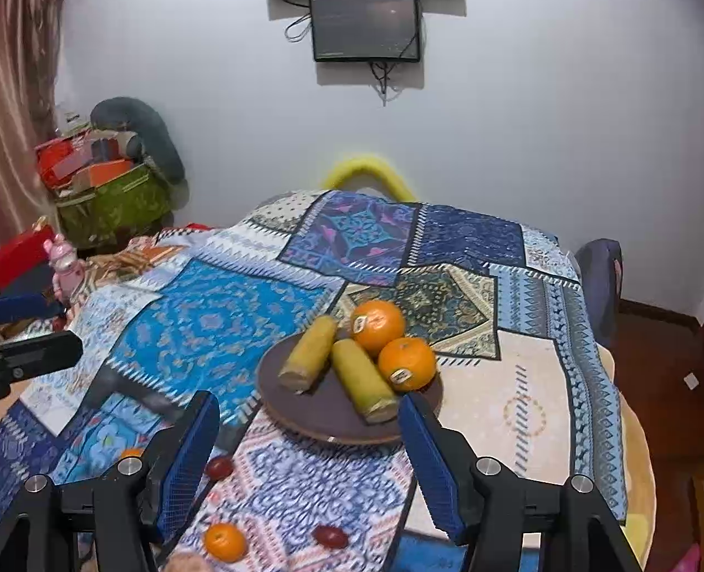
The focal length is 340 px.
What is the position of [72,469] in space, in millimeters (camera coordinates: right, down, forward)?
(-292, 191, 233)

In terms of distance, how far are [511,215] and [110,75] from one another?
2059 mm

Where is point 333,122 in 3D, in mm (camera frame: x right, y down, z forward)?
(-57, -655, 1266)

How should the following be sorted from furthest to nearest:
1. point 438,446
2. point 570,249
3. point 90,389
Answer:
point 570,249 → point 90,389 → point 438,446

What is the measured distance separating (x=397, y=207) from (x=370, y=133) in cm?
72.3

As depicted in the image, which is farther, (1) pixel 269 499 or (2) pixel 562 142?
(2) pixel 562 142

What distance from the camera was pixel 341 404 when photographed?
0.33 meters

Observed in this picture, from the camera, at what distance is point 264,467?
0.27 m

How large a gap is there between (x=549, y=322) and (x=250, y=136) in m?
1.35

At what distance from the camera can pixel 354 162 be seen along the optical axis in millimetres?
1324

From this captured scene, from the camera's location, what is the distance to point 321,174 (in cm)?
139.8

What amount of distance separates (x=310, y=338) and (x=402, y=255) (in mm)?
283

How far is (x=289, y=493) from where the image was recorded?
0.821 feet

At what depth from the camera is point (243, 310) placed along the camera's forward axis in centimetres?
45.3

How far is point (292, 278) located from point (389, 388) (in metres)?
0.28

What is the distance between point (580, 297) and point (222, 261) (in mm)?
611

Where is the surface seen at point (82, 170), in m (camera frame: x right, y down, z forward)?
(-1.103, -0.524, 1.058)

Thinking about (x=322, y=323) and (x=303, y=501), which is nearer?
(x=303, y=501)

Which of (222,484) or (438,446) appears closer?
(438,446)

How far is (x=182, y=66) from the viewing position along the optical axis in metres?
1.18

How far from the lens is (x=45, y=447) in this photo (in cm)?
25.0

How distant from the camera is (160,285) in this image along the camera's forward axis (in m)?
0.49

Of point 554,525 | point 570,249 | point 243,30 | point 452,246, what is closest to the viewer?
point 554,525
